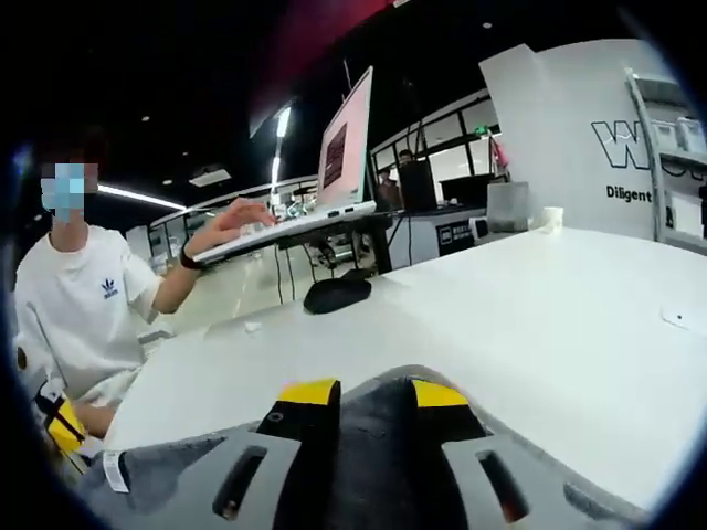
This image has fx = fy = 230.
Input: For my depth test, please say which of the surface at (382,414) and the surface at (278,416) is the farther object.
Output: The surface at (382,414).
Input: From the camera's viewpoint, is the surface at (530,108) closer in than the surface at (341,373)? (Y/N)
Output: N.
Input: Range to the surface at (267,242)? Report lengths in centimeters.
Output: Approximately 29.3cm.
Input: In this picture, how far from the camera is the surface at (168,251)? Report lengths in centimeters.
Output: Approximately 443.7cm.
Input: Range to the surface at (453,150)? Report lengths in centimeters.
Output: Approximately 330.8cm.
